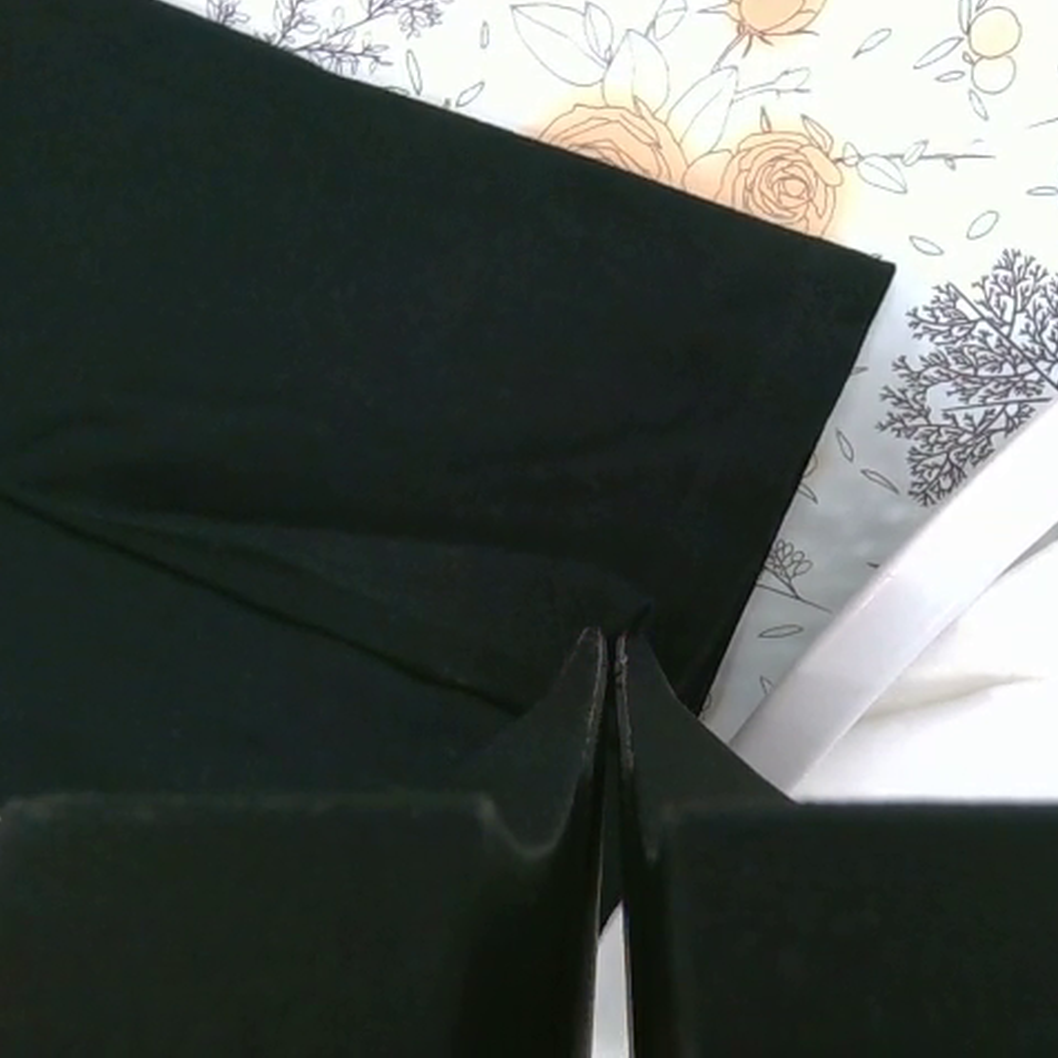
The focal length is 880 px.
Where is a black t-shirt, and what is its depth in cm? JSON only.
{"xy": [332, 392], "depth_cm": 22.7}
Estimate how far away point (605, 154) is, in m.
0.199
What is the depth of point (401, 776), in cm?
24.9
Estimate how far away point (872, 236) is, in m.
0.192
